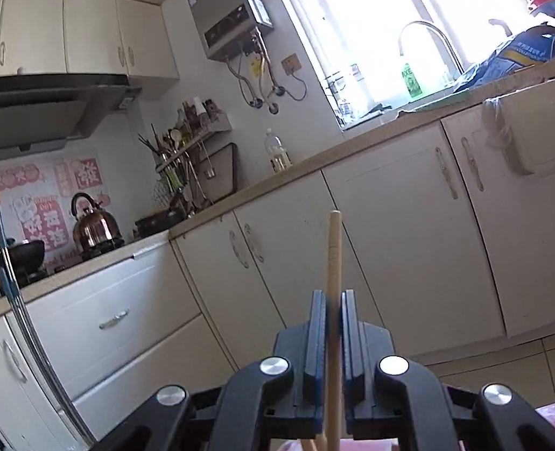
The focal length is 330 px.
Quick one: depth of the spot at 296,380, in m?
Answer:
0.078 m
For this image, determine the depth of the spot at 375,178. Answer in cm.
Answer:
86.4 cm
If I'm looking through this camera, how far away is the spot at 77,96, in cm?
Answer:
123.2 cm
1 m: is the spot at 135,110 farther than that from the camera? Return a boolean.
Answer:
true
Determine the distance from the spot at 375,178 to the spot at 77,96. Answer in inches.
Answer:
52.6 in
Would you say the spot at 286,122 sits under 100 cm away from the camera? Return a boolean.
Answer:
false
